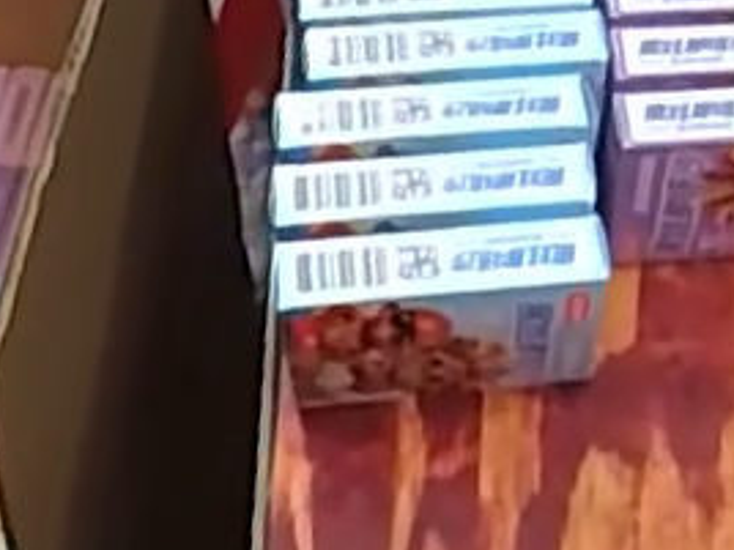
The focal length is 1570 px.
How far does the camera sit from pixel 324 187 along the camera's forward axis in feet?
1.475

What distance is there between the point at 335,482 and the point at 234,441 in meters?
0.504

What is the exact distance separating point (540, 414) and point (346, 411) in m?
0.060

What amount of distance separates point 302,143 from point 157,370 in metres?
0.537

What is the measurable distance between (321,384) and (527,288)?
0.075 meters

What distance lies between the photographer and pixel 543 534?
459 millimetres

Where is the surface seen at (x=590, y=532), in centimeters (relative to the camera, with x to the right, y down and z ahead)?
(6.5, 7.5, 45.8)

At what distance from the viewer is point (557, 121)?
45.7cm

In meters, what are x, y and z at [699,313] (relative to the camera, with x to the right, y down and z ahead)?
(0.106, 0.012, 0.495)

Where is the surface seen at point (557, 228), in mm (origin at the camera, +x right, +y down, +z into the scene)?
(53, -13, 437)

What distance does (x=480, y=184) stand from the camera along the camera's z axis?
0.448 meters

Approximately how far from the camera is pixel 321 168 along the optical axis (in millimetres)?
452

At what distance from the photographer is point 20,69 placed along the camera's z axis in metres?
0.855

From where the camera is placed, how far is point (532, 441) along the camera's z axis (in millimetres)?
479

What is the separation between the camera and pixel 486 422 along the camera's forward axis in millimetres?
480

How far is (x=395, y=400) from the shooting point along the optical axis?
0.483 m
